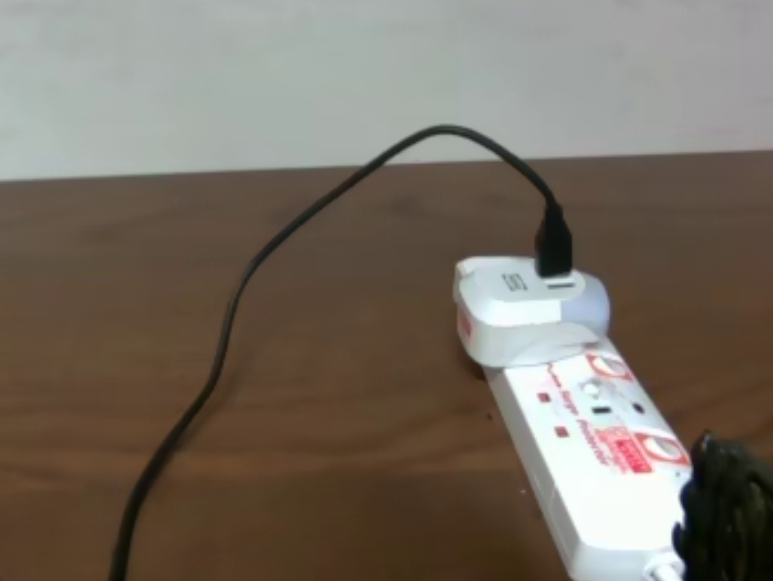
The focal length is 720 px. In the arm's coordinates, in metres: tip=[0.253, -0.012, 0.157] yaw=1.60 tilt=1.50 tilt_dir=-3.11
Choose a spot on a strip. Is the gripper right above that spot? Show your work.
Strip: pixel (595, 451)
Going straight down, the gripper lands: below the picture
Gap right in the picture ~ 0.115 m
Gap up in the picture ~ 0.159 m
Picture right, in the arm's axes = (cos(yaw), sin(yaw)) = (cos(1.60), sin(1.60)) = (-0.029, 1.000)
Picture up, in the arm's axes = (-sin(yaw), cos(yaw)) = (-1.000, -0.029)
Move = gap right * picture right + gap up * picture up = 0.115 * (-0.029, 1.000) + 0.159 * (-1.000, -0.029) = (-0.162, 0.110) m
Goal = tip + move = (0.253, -0.012) + (-0.162, 0.110) = (0.091, 0.098) m
Length of the move = sqrt((-0.162)**2 + 0.110**2) = 0.196 m
Lined up (within 0.02 m)? 0.196 >= 0.02, so no
